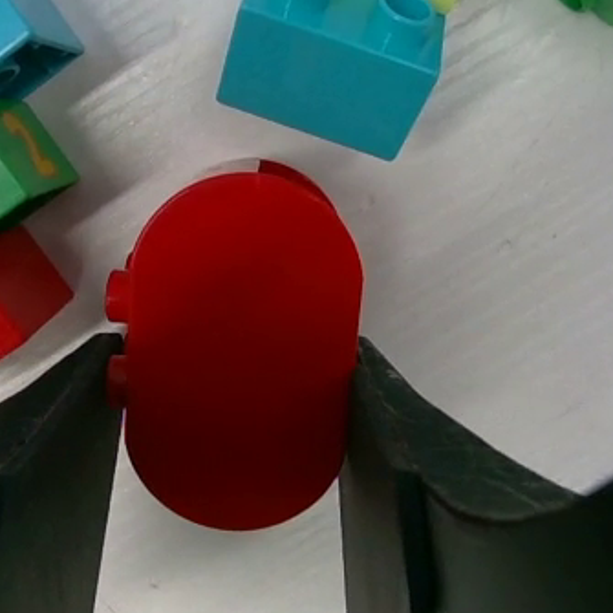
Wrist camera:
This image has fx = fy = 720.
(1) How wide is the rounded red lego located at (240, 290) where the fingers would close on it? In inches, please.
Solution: 1.5 in.
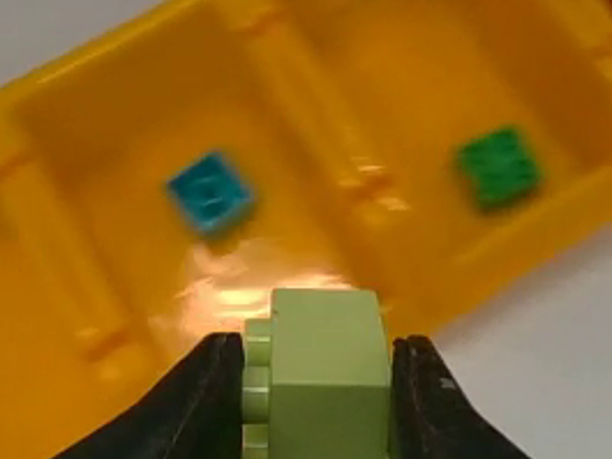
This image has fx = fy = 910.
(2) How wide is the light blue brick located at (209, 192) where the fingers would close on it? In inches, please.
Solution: 1.3 in.
